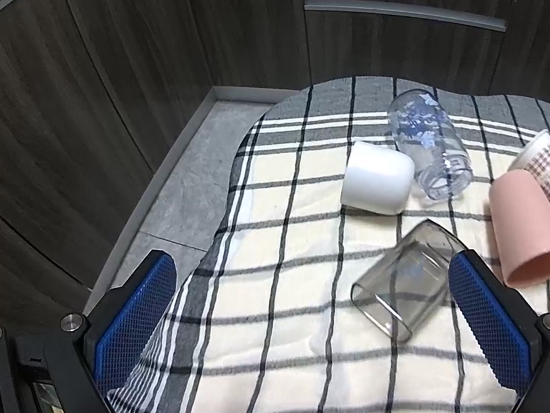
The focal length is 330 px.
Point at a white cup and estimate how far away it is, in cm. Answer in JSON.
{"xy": [376, 180], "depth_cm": 31.1}
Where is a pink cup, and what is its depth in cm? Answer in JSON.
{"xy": [532, 244], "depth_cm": 24.4}
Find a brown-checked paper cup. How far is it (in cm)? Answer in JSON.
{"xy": [541, 156], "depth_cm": 30.5}
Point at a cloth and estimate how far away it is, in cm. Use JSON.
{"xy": [263, 382], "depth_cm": 23.8}
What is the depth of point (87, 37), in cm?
59.9
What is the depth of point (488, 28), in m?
0.803
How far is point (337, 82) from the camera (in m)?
0.515
